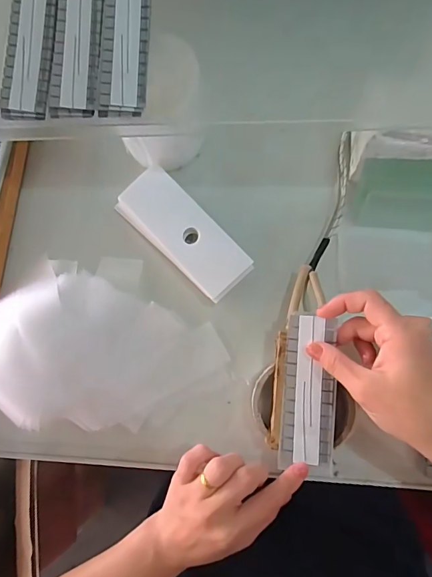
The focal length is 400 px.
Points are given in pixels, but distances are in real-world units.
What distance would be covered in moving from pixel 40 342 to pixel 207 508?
211mm

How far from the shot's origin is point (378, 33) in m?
0.37

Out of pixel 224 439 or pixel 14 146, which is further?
pixel 14 146

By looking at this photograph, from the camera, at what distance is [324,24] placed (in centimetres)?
38.0

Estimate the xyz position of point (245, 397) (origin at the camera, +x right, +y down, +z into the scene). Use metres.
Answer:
(0.028, 0.107, 0.386)

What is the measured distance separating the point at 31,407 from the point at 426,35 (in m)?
0.47

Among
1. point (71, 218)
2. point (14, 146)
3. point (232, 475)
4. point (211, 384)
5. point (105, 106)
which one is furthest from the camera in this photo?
point (71, 218)

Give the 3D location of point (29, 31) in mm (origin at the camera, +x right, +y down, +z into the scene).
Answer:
(-171, -233, 380)

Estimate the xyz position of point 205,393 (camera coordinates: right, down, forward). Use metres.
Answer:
(-0.010, 0.105, 0.391)

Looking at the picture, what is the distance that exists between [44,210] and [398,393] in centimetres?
45.6

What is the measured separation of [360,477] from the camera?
367 millimetres

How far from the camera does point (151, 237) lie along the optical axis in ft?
1.35

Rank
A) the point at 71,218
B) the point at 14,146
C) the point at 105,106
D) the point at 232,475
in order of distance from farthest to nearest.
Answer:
the point at 71,218 → the point at 14,146 → the point at 105,106 → the point at 232,475

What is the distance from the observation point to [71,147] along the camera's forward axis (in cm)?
51.4

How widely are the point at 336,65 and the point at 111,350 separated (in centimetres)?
33.1

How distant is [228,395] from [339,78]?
305 mm

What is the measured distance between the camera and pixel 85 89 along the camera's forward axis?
363mm

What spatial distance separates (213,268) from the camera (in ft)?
1.30

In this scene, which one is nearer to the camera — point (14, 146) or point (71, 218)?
point (14, 146)

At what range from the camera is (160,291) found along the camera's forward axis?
40.5cm

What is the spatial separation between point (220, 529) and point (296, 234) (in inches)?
11.18

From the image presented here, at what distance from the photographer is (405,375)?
290mm

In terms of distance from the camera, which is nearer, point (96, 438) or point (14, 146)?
point (96, 438)
